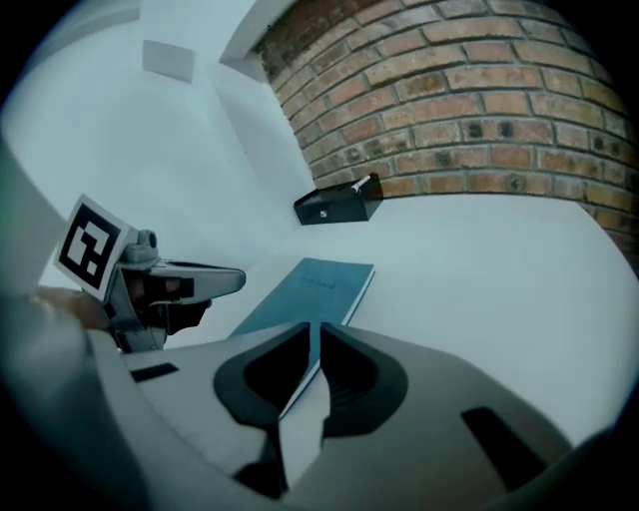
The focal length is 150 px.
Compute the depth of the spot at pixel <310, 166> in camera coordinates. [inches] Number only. 20.0
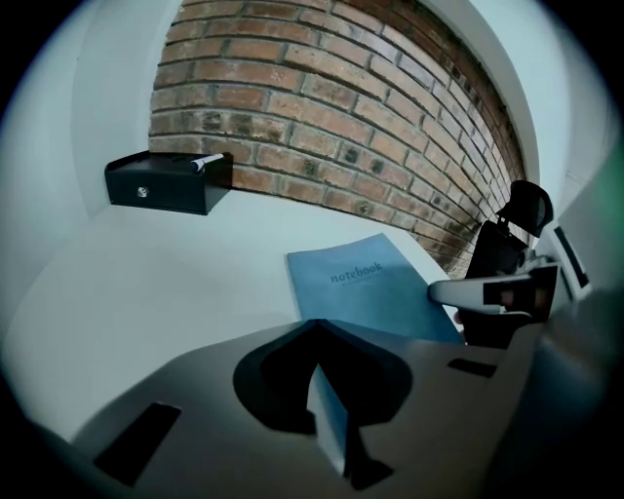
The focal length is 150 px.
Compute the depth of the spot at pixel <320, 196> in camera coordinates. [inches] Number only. 14.5
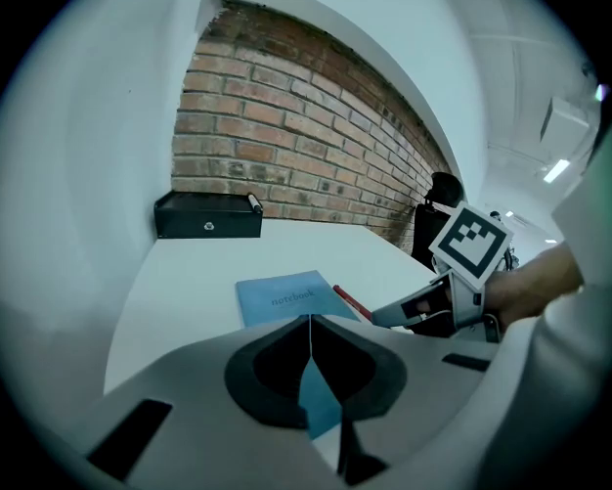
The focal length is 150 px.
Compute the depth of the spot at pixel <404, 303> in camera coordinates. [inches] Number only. 5.7
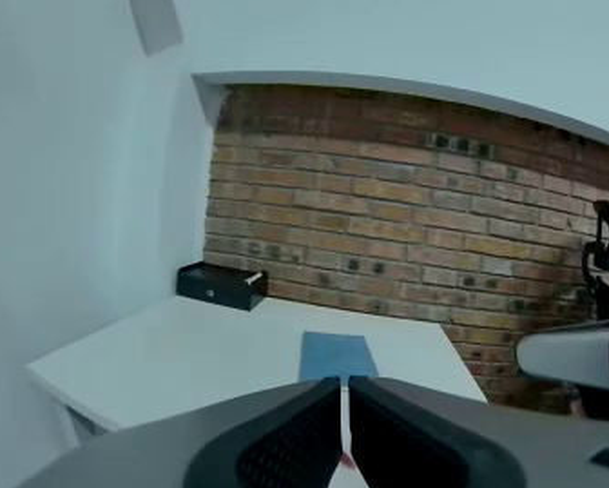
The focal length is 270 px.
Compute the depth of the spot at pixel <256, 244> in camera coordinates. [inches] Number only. 34.7
